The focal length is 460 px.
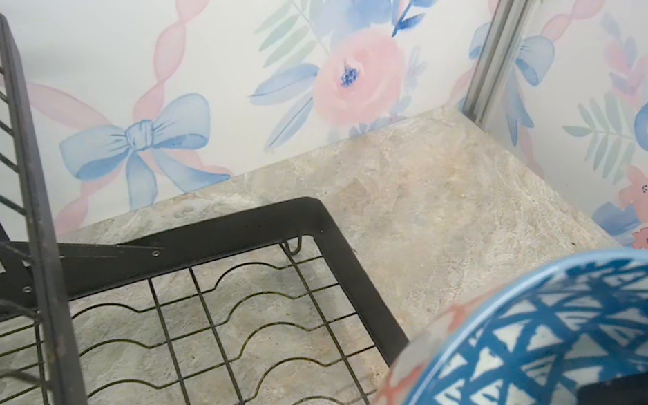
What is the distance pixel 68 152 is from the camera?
1.482ft

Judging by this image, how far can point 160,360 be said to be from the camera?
38.2 centimetres

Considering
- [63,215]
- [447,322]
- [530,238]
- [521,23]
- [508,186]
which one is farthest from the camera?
[521,23]

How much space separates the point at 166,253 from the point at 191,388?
11.2cm

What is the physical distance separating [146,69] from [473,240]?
379 mm

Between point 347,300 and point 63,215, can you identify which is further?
point 63,215

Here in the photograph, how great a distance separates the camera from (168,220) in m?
0.508

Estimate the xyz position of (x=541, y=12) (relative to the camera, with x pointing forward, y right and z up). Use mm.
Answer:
(643, 299, 238)

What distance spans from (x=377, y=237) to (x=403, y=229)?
0.115ft

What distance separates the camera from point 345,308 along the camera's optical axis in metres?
0.436

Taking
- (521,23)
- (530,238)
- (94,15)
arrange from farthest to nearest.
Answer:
(521,23) → (530,238) → (94,15)

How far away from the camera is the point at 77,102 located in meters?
0.431

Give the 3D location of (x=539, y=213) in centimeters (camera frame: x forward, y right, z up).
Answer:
(57.9, 27.7, -1.5)

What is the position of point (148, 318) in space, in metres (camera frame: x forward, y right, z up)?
(0.402, -0.149, -0.095)

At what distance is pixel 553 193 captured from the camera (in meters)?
0.611

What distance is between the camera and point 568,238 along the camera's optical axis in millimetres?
553

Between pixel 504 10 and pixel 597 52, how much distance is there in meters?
0.137

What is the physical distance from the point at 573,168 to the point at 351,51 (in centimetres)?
35.7

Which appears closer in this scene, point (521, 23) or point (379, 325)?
point (379, 325)

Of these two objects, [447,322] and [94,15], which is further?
[94,15]

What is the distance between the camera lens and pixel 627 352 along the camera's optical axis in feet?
0.424

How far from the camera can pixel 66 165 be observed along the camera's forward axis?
0.457 meters

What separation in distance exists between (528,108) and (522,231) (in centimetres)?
22.3
